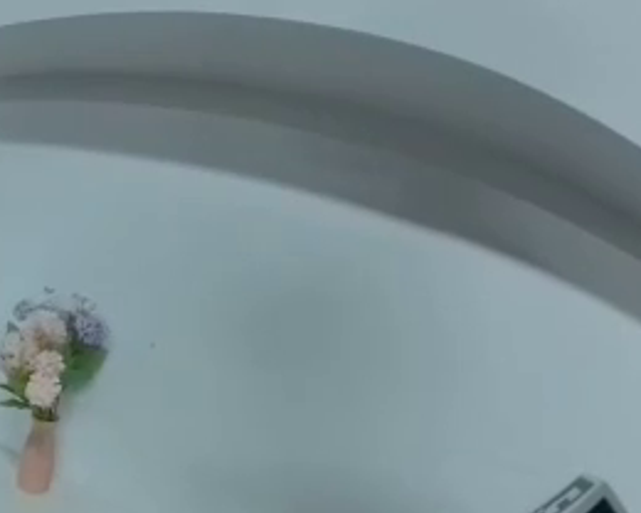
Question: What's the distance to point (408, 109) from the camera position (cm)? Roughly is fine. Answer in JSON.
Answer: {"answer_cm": 60}

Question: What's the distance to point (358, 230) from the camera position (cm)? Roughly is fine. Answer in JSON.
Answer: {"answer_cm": 58}

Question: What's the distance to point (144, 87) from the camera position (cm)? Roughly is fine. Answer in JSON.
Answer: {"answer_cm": 62}

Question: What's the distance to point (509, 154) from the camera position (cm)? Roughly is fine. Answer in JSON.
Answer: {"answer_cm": 62}

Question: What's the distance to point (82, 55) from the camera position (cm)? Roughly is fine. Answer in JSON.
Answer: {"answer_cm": 57}

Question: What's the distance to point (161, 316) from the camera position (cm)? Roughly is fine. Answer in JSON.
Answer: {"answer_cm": 53}

